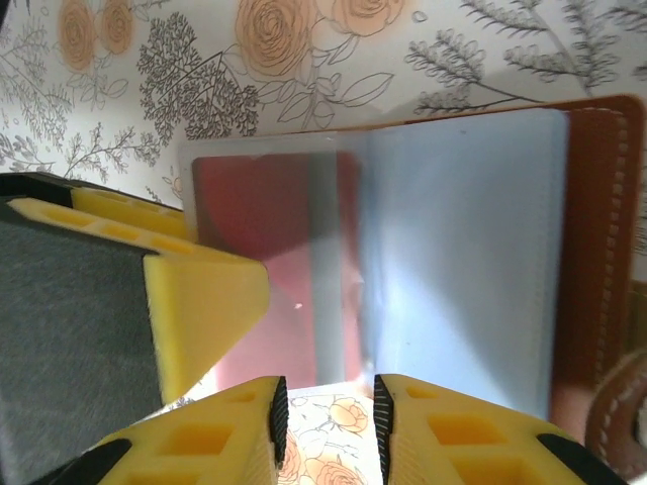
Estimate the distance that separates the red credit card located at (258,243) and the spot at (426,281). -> 5.5 centimeters
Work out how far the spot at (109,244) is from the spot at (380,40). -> 10.4 centimeters
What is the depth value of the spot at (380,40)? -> 13.0 centimeters
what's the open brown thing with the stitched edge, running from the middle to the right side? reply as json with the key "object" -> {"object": "card holder or wallet with clear plastic sleeves"}
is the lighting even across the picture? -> no, there are bright patches and soft shadows across the middle of the view.
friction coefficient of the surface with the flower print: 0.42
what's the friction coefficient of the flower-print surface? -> the flower-print surface has a friction coefficient of 0.42.
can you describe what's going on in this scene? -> a brown stitched holder lies open on a floral-patterned surface, with a red and grey card-like piece under its clear plastic sleeve. yellow and black gripper fingers reach in from the bottom, and a dark grey object with yellow parts sits on the left.
